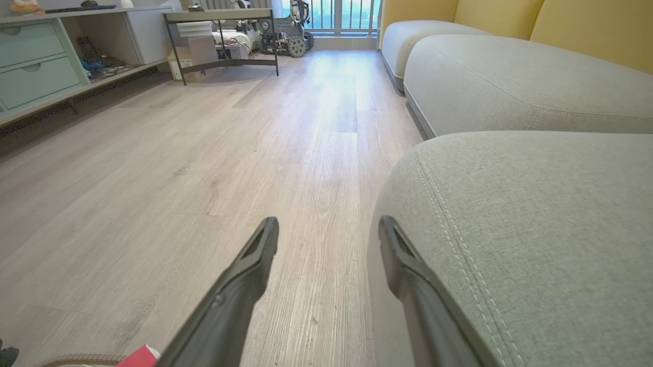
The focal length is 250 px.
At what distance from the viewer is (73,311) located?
0.510 metres

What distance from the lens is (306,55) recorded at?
2.953 meters

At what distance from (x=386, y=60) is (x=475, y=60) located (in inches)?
55.10

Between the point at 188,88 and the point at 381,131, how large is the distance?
4.956 feet

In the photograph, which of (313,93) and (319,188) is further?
(313,93)

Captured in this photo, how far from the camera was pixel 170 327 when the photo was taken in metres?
0.481

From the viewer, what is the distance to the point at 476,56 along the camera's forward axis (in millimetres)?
795

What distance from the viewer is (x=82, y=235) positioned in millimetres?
689

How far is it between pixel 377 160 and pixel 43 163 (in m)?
1.394

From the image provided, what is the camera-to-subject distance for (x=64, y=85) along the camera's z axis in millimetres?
1248

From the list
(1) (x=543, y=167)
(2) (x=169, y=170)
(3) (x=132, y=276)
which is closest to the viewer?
(1) (x=543, y=167)

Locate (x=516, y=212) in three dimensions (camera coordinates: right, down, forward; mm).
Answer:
(155, 23, 205)

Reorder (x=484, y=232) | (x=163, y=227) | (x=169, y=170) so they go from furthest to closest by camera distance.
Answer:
(x=169, y=170), (x=163, y=227), (x=484, y=232)

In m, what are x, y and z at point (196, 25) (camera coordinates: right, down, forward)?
(-1.003, -1.228, 1.934)

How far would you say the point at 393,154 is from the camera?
1.019 metres

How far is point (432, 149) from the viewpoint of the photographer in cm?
33.2

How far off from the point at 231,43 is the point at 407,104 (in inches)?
78.16

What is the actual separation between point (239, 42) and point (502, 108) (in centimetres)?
277.7

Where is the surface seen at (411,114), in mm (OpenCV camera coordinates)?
(457, -370, 1359)

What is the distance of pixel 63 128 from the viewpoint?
1.352 m

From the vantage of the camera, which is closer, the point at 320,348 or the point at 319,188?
the point at 320,348

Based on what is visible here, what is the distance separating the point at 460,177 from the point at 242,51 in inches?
111.85

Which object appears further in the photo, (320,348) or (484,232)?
(320,348)
